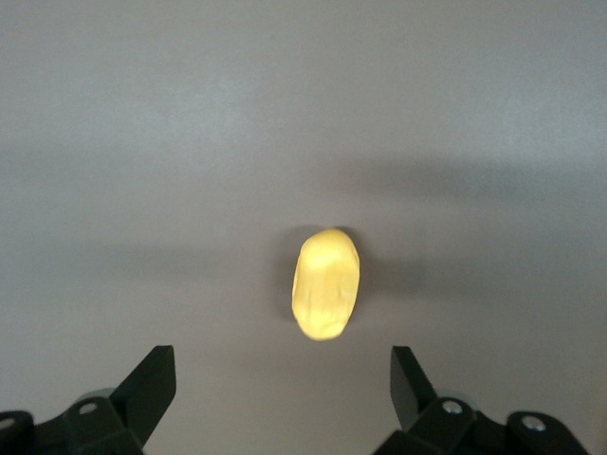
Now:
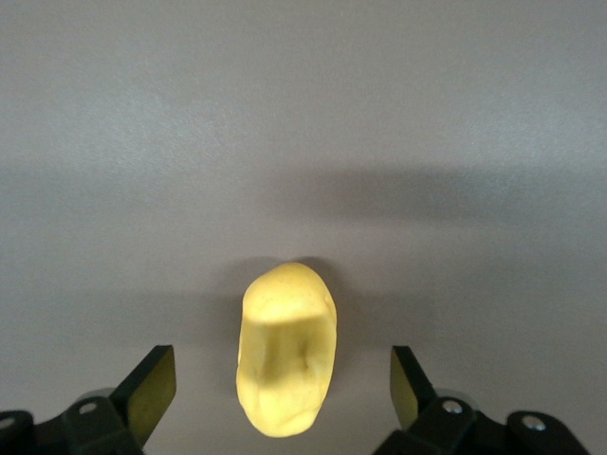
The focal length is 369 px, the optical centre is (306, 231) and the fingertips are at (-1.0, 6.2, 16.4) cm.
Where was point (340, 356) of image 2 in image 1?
[361, 294]
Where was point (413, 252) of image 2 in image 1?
[421, 225]
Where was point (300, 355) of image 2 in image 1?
[338, 287]
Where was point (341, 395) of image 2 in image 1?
[360, 324]
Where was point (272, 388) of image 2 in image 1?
[317, 306]
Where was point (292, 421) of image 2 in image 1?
[329, 327]
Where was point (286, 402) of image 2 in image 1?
[326, 315]
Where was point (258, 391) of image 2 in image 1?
[307, 307]
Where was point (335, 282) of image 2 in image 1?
[361, 243]
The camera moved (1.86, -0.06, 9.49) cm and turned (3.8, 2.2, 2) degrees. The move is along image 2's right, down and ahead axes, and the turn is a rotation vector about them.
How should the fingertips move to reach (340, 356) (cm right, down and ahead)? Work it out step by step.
Match in image 1: (361, 294)
Lens distortion: small
Without the rotation = (361, 294) rotated by (-3.8, -2.2, -2) degrees = (350, 317)
Parallax in y = 317 - 356 = -39 px
Pixels from centre = 317 - 231 = 86 px
Depth = (focal length × move down - pixels from centre × move ahead) / parallax = (369 × (-0.06) - 86 × 9.49) / (-39) = (-22.14 - 816.14) / (-39) = -838.28 / (-39) = 21.5 cm
Right of the camera = (x - centre x) × depth / focal length = (340 - 306) × 21.5 / 369 = 2.0 cm
Down from the camera = (y - centre y) × depth / focal length = (356 - 231) × 21.5 / 369 = 7.3 cm
From the fingertips = (right, down, depth) - fingertips = (2.0, 7.3, 21.5) - (-1.0, 6.2, 16.4) = (3.0, 1.1, 5.1) cm
Between the fingers? no
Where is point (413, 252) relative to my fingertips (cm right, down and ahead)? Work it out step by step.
Match in image 1: (421, 225)
Lens distortion: small, but there's too little parallax to triangulate reliably
Depth ≈ 21.3 cm
Right of the camera = (x - centre x) × depth / focal length = (413 - 306) × 21.3 / 369 = 6.2 cm
Down from the camera = (y - centre y) × depth / focal length = (252 - 231) × 21.3 / 369 = 1.2 cm
From the fingertips = (right, down, depth) - fingertips = (6.2, 1.2, 21.3) - (-1.0, 6.2, 16.4) = (7.2, -5.0, 4.9) cm
Between the fingers? no
